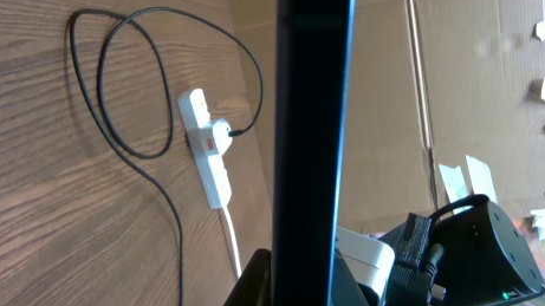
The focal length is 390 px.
Distance from camera: which is greater, the point at (441, 85) or the black bar at (317, 97)? Reply in plain English. Looking at the point at (441, 85) and the black bar at (317, 97), the one further back is the point at (441, 85).
How far from the camera would you say the point at (103, 91) is in centimeters? Reply in plain English. Along the camera's viewing axis, the point at (103, 91) is 43.3 centimetres out.
Estimate depth: the point at (419, 180). (Unit: centimeters) Reply in plain English. The point at (419, 180) has a depth from the camera of 99.9 centimetres.
The point at (506, 142) vs the point at (140, 173), which is nearer the lens? Reply in plain English. Out of the point at (506, 142) and the point at (140, 173), closest to the camera is the point at (140, 173).
Judge whether the point at (218, 66) lies more than 200 centimetres away from the camera. Reply YES or NO. NO
